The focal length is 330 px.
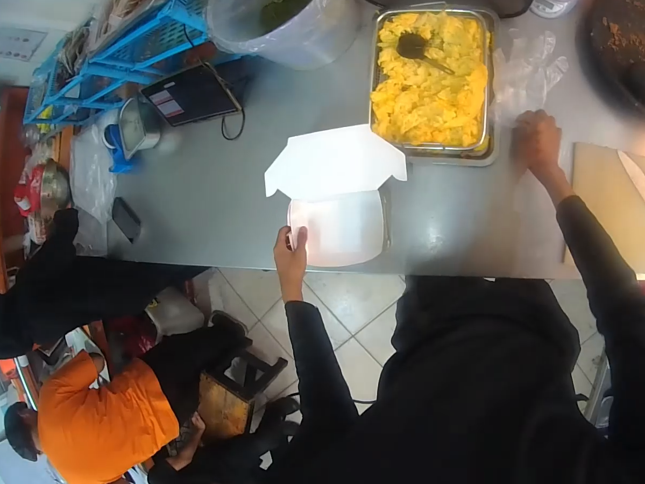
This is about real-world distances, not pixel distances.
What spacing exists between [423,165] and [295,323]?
0.37m

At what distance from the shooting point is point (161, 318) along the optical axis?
1515 mm

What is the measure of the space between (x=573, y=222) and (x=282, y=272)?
1.633 feet

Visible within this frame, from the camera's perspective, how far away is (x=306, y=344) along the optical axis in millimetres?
535

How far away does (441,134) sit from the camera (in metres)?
0.54

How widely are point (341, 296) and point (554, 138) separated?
127.1cm

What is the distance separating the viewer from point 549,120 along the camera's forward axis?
43.9 cm

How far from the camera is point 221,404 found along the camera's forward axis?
1.41 metres

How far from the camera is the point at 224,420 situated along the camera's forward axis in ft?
4.67

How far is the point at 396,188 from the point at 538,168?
0.887 ft

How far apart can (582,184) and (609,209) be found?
0.255 ft

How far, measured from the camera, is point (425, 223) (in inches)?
24.40

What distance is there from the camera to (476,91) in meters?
0.49

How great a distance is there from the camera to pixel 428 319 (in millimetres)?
435

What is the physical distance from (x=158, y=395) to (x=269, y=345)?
29.28 inches

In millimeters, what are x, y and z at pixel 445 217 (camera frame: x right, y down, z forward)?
(234, -48, 602)

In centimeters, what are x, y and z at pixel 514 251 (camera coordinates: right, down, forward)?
(37.0, 1.6, 56.5)

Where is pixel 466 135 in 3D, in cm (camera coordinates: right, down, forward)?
(24.5, -19.2, 52.4)
